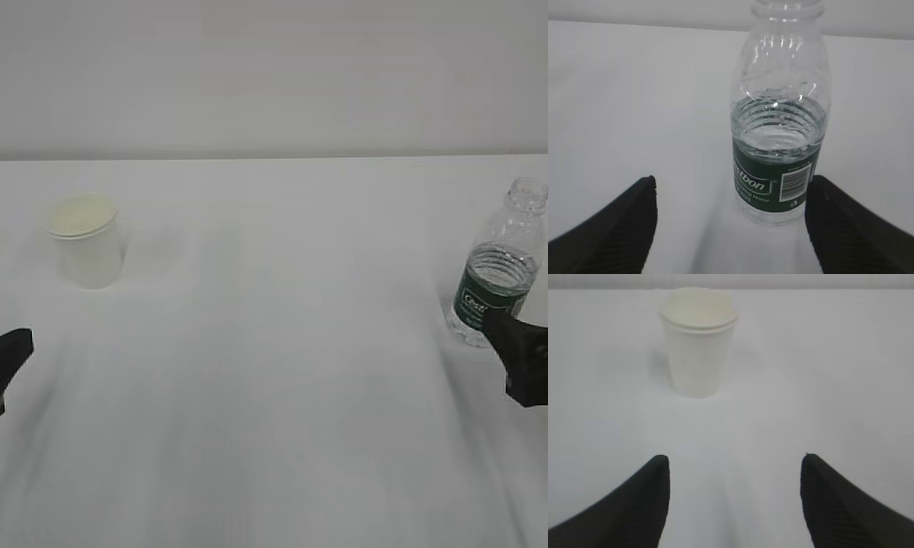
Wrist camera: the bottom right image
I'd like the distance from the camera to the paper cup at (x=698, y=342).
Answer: 24.0 cm.
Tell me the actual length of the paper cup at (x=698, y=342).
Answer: Around 10.6 cm long.
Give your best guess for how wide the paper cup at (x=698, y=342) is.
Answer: Something like 6.2 cm.
